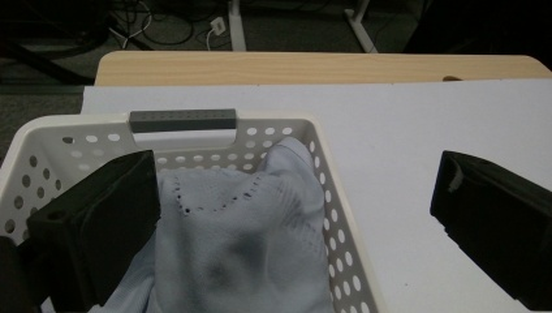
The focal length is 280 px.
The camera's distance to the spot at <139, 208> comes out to 3 inches.
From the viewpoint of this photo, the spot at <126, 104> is 12 inches away.
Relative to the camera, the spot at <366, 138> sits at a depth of 13 inches.
